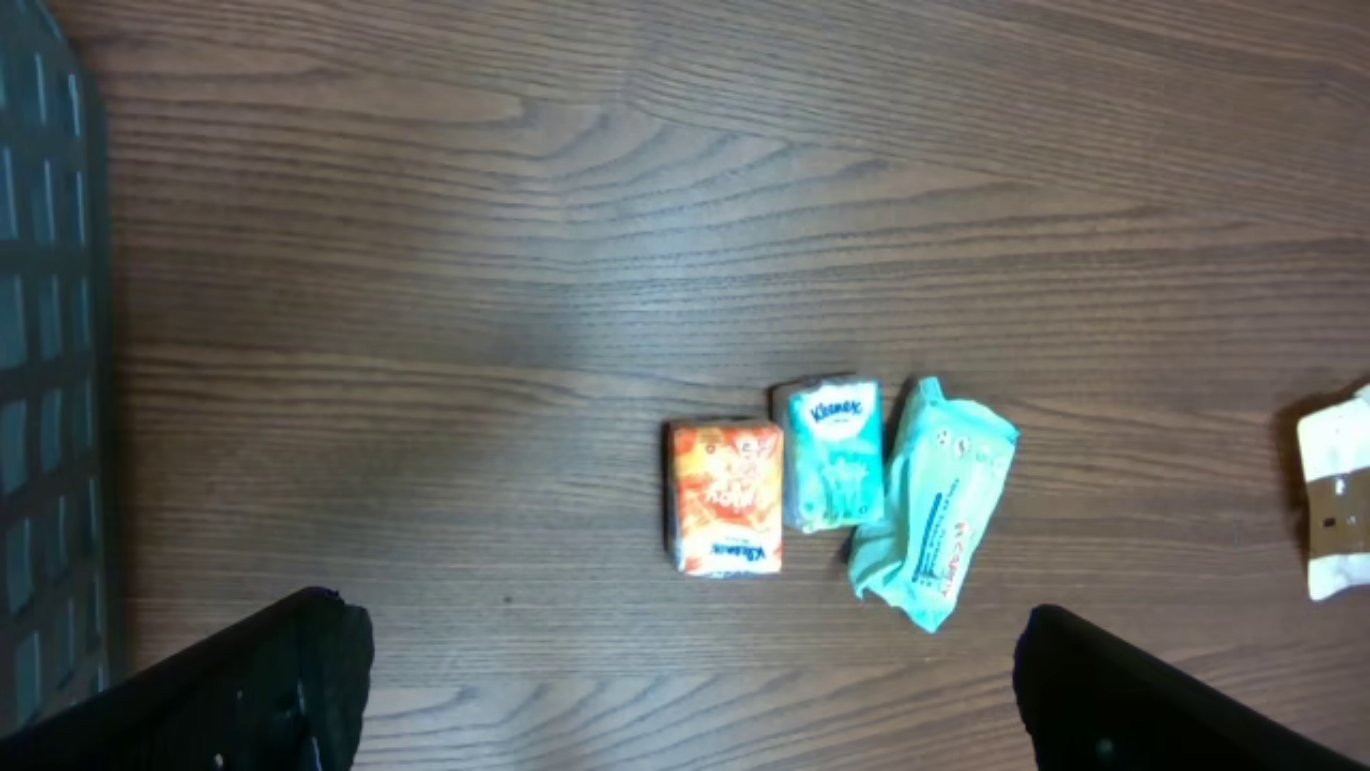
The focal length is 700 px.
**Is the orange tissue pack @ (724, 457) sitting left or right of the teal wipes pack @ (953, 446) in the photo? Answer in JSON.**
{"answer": "left"}

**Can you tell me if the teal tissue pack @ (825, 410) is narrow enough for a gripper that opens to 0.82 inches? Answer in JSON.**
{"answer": false}

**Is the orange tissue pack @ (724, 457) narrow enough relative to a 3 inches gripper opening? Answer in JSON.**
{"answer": true}

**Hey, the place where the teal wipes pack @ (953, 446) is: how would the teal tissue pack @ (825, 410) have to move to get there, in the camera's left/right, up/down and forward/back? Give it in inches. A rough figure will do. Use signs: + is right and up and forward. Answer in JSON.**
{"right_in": 3, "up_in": -1, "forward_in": 1}

